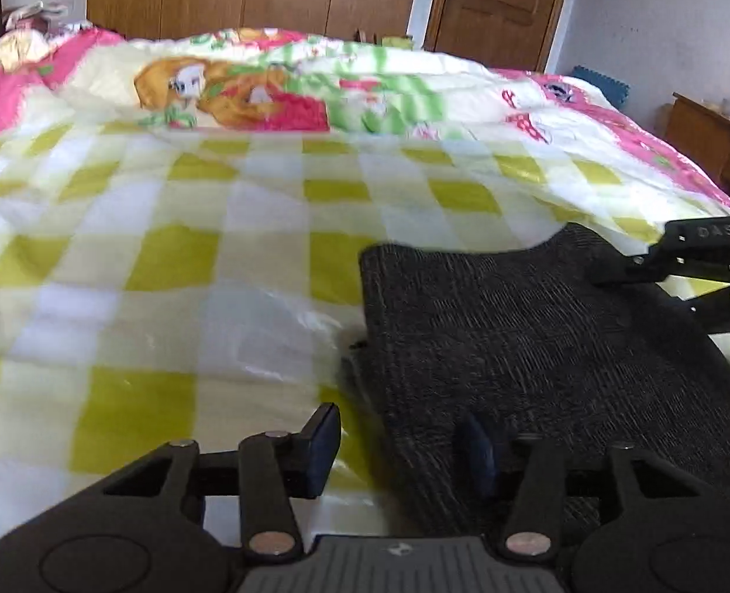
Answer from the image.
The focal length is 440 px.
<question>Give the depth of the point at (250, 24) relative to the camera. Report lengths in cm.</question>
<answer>Approximately 172.3 centimetres.</answer>
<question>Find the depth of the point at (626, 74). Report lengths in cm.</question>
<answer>Approximately 190.2 centimetres.</answer>
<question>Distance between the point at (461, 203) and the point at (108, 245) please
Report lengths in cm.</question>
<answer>Approximately 27.0 centimetres.</answer>
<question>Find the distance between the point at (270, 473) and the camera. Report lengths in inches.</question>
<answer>Approximately 3.2 inches.</answer>
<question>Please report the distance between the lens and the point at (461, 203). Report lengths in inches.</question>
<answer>Approximately 13.8 inches.</answer>
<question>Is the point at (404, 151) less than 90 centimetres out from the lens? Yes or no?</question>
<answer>Yes.</answer>
